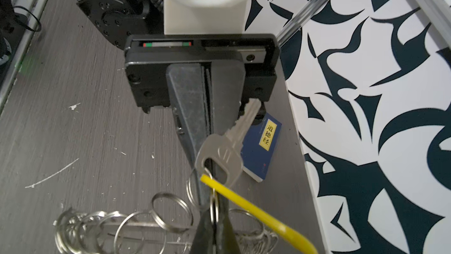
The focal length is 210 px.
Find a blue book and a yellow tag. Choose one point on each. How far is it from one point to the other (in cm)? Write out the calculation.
Blue book: pixel (258, 144), depth ≈ 56.7 cm
Yellow tag: pixel (270, 127), depth ≈ 61.2 cm
Difference across the image ≈ 5.9 cm
Depth difference = 61.2 − 56.7 = 4.5 cm
Straight-line distance = √(difference across the image² + depth difference²) = √(5.9² + 4.5²) = 7.4 cm
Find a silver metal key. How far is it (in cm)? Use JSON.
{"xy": [221, 148], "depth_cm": 10.8}
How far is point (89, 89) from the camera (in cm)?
44.6
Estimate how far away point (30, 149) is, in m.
0.361
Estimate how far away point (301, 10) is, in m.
0.754
